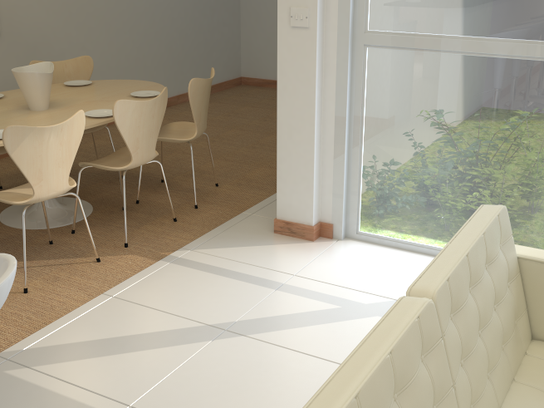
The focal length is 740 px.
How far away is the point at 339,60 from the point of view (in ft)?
13.8

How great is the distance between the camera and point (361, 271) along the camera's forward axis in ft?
13.6

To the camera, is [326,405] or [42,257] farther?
[42,257]

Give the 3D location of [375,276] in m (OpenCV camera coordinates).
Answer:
(0.57, 0.40, 4.08)

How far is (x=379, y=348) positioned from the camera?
1.60 meters

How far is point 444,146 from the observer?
4118 millimetres

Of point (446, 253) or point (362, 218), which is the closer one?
point (446, 253)

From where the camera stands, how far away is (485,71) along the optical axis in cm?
388

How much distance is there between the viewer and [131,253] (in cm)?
439

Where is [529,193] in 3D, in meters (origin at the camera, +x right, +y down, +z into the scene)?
(1.38, -0.06, 3.96)

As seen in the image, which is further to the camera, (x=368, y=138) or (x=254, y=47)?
(x=254, y=47)

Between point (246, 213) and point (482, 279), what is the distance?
293 centimetres

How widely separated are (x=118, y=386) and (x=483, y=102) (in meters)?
2.37

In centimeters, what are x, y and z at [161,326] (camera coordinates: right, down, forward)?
(-53, 59, 354)

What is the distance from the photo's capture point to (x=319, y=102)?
4.30 m

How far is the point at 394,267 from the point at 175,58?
15.6 ft

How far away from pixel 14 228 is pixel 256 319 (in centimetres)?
200

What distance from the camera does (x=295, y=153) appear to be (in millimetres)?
4428

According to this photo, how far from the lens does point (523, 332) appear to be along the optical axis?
8.16 ft

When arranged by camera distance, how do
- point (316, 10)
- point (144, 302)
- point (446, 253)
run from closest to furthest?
point (446, 253) → point (144, 302) → point (316, 10)

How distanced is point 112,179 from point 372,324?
2.86 meters

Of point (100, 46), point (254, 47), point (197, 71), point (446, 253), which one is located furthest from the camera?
point (254, 47)

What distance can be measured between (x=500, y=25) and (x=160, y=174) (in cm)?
299
